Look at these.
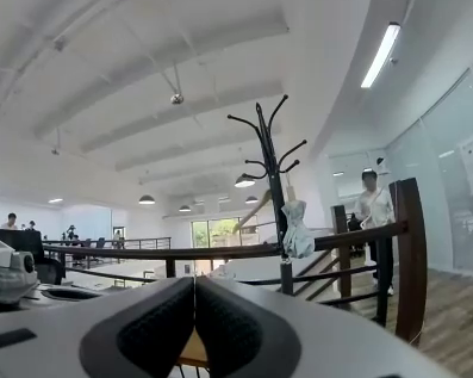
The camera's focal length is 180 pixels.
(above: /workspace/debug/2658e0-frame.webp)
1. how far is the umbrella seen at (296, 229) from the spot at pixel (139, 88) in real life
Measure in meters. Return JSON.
{"estimate_m": 3.34}
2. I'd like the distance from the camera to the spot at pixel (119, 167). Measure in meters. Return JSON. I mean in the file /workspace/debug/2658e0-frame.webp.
{"estimate_m": 4.72}
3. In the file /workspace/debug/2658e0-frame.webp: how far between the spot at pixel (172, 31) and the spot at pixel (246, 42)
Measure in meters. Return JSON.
{"estimate_m": 1.06}
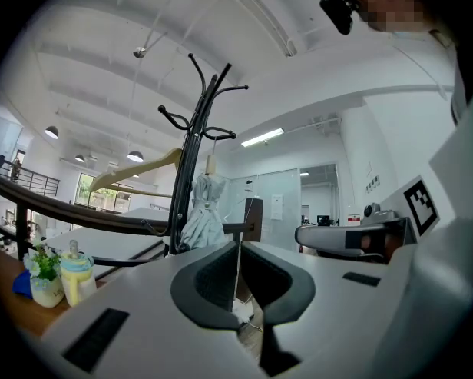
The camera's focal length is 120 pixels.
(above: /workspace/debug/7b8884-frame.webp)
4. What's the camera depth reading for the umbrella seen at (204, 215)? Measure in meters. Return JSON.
{"estimate_m": 0.27}
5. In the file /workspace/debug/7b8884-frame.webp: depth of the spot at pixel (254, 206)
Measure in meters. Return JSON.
{"estimate_m": 1.19}
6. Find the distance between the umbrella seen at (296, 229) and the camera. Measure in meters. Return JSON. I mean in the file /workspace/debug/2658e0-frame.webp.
{"estimate_m": 0.69}
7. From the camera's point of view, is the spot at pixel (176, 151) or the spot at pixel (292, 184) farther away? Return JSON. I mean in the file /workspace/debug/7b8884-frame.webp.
{"estimate": "spot at pixel (292, 184)"}
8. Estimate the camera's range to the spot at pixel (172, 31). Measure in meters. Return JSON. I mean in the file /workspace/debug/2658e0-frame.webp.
{"estimate_m": 1.83}
